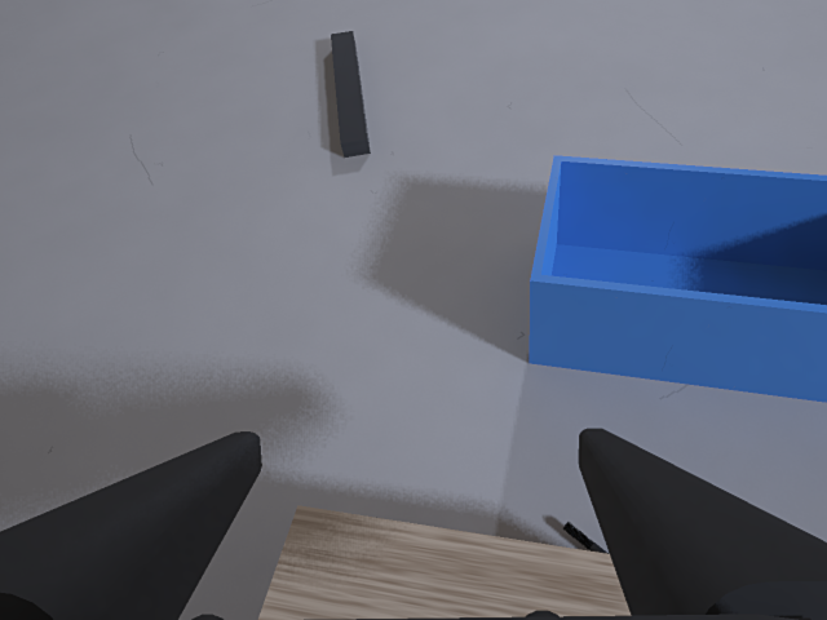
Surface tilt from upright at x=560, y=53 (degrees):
90
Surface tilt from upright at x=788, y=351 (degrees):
0
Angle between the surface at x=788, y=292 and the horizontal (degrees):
0
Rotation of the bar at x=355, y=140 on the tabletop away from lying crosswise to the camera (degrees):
83
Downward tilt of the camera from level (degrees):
51
